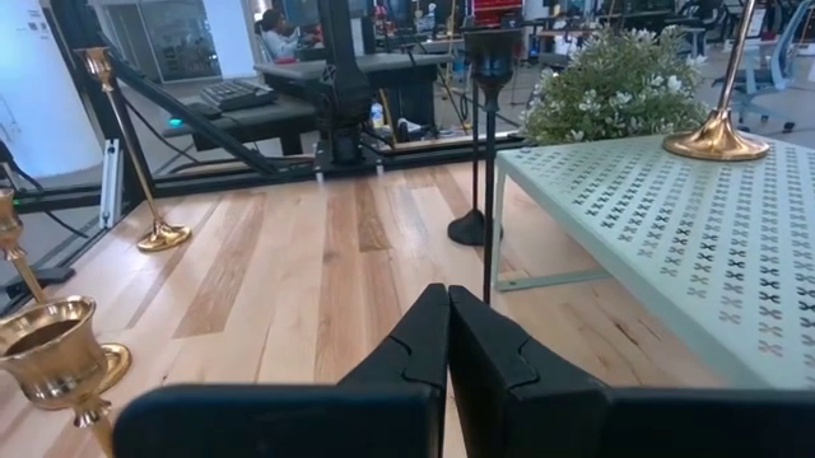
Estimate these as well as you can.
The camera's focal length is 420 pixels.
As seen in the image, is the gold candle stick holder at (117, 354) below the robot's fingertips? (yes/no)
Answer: Yes
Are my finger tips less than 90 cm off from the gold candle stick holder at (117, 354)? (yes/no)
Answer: Yes
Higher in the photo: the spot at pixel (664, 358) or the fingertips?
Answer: The fingertips
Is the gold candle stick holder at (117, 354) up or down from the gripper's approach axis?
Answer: Down
